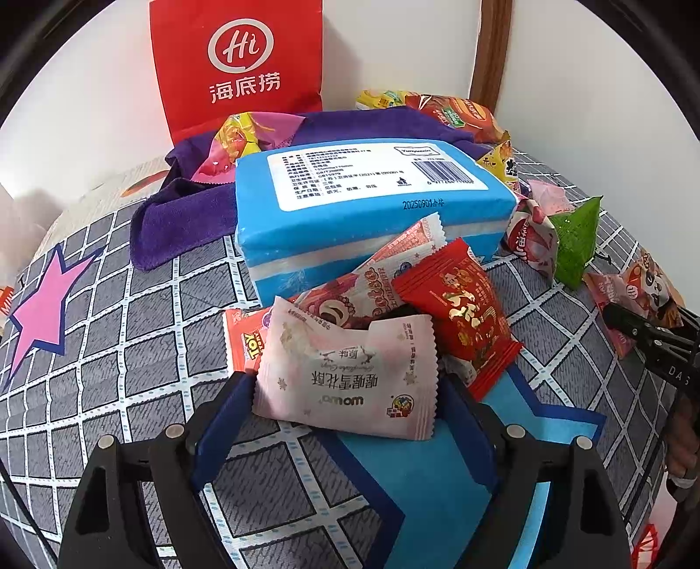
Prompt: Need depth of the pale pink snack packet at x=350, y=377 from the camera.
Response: 9.6 centimeters

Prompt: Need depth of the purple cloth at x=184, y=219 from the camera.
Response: 15.6 centimeters

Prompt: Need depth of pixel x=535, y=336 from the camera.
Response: 13.2 centimeters

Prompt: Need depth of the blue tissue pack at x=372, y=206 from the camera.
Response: 10.9 centimeters

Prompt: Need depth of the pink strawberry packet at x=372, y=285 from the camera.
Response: 11.6 centimeters

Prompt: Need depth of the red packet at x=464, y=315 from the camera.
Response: 10.8 centimeters

